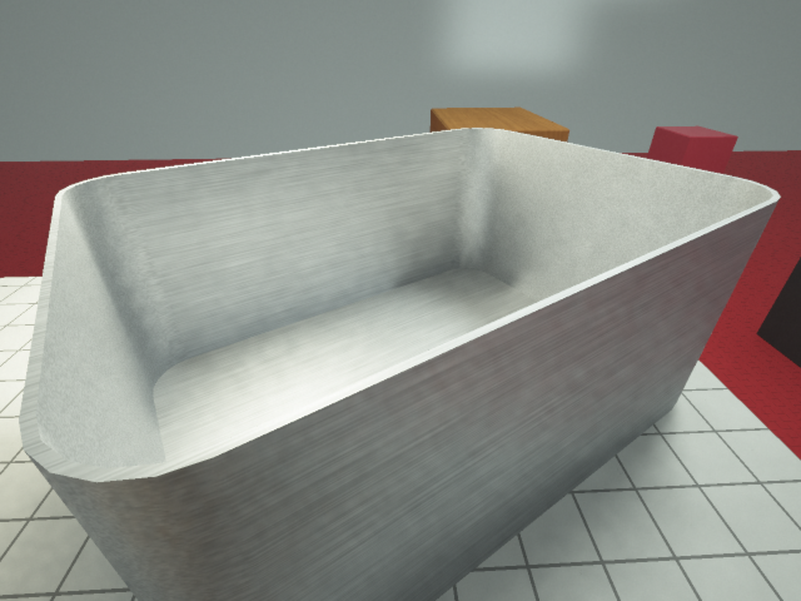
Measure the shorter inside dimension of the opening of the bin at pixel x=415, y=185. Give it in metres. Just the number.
0.272
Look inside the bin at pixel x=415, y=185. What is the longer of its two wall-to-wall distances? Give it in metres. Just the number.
0.374
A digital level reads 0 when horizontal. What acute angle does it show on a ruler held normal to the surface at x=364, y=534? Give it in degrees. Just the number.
0
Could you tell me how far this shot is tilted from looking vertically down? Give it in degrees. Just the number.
58
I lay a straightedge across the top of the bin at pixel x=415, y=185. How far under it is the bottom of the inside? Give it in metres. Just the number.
0.166
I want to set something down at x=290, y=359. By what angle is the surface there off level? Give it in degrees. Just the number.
0
